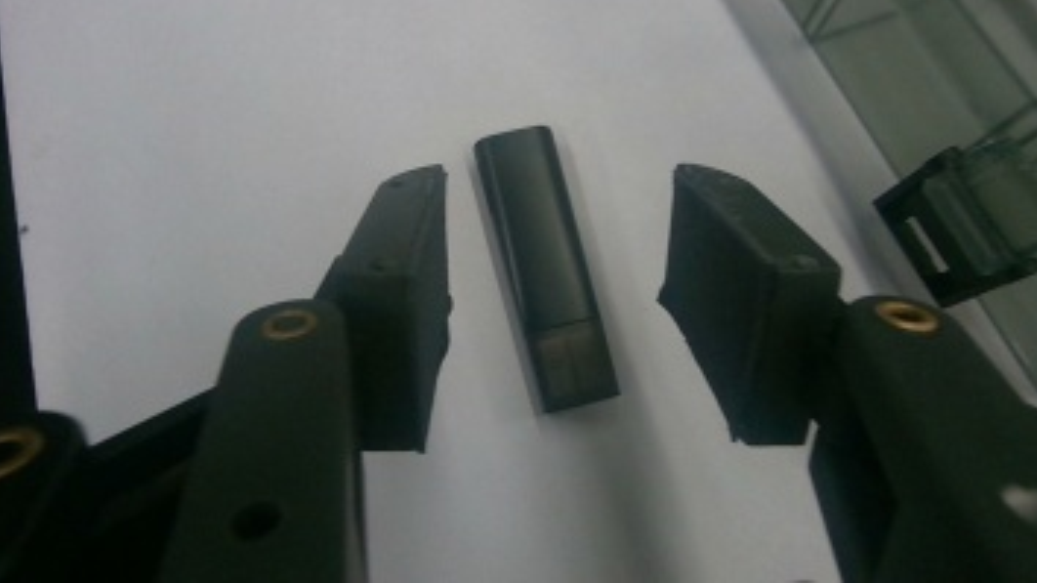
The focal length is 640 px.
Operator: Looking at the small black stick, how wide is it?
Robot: 1.6cm
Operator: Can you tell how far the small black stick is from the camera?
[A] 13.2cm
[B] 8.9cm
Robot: A
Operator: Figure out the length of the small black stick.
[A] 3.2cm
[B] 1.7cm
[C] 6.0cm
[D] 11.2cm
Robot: C
